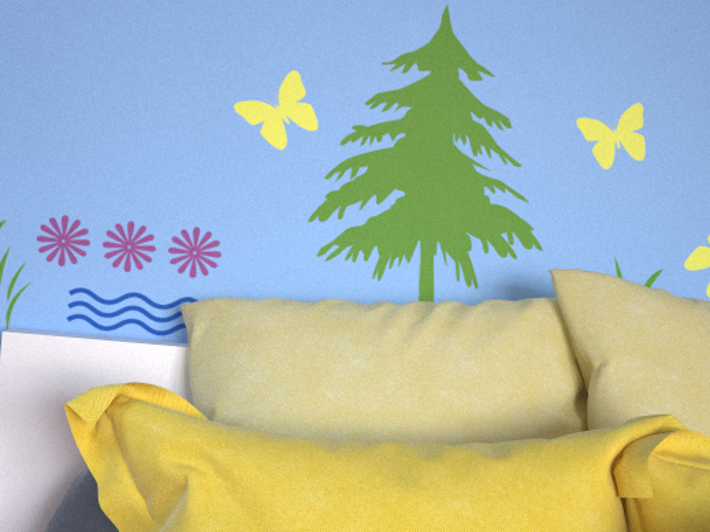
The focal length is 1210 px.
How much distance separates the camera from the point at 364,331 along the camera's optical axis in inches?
61.1

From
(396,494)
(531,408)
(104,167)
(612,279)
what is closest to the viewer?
(396,494)

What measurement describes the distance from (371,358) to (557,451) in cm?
34

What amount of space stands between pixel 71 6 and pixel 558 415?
0.90 m

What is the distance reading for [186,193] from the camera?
1778 mm

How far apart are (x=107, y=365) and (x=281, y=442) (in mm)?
526

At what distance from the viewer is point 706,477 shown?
1.26 metres

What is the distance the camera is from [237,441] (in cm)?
124

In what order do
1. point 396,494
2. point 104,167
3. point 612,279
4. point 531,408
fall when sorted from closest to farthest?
point 396,494
point 531,408
point 612,279
point 104,167

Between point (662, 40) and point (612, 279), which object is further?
point (662, 40)

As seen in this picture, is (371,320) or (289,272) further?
(289,272)

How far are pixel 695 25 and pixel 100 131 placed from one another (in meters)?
0.89

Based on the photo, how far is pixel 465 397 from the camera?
1.48m

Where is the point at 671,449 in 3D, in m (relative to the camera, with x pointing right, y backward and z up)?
(0.34, -1.31, -0.20)

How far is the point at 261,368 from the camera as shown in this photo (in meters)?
1.54

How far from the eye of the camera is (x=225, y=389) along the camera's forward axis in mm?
1552

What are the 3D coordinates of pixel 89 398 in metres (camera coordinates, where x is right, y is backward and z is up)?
(-0.29, -1.31, -0.15)

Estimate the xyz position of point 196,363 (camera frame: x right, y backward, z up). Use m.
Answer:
(-0.21, -1.63, -0.13)

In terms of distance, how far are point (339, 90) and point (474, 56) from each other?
8.0 inches

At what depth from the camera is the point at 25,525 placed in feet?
5.55

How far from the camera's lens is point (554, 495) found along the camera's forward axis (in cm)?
120

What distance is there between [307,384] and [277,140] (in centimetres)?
44

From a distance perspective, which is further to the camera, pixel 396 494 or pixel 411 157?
pixel 411 157
